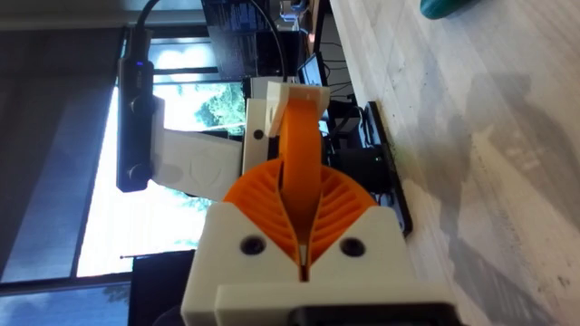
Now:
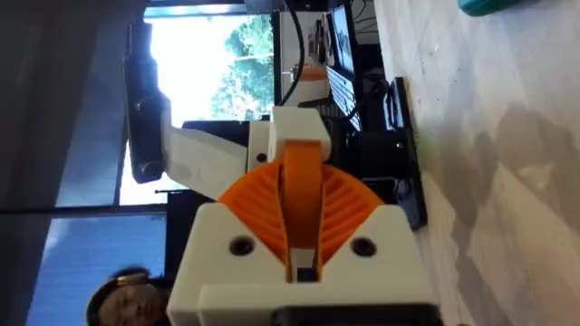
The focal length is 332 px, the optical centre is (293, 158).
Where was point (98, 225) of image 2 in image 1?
[50, 302]
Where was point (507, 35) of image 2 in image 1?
[465, 29]
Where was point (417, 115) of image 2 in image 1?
[392, 128]
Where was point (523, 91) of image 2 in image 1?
[486, 70]
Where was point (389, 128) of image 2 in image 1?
[366, 146]
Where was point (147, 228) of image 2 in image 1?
[108, 302]
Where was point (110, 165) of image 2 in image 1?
[69, 234]
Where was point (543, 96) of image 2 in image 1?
[503, 66]
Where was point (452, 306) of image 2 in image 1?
hidden
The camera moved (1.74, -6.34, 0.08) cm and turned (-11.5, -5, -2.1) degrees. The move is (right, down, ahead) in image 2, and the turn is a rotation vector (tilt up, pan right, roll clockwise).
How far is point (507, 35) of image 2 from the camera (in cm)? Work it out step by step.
In image 1: (465, 29)
Lens distortion: small
Without the rotation = (465, 29) rotated by (11.5, 5, 2.1) degrees = (532, -57)
Shift in y = -57 − 35 = -92 px
Pixels from centre = -57 − 158 = -215 px
Depth = (focal length × move down − pixels from centre × move ahead) / shift = (332 × (-6.34) − (-215) × 0.08) / (-92) = (-2104.88 − (-17.2)) / (-92) = -2087.68 / (-92) = 22.7 cm
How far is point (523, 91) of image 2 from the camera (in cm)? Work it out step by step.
In image 1: (486, 70)
Lens distortion: small
Without the rotation = (486, 70) rotated by (11.5, 5, 2.1) degrees = (550, -6)
Shift in y = -6 − 91 = -97 px
Pixels from centre = -6 − 158 = -164 px
Depth = (focal length × move down − pixels from centre × move ahead) / shift = (332 × (-6.34) − (-164) × 0.08) / (-97) = (-2104.88 − (-13.12)) / (-97) = -2091.76 / (-97) = 21.6 cm
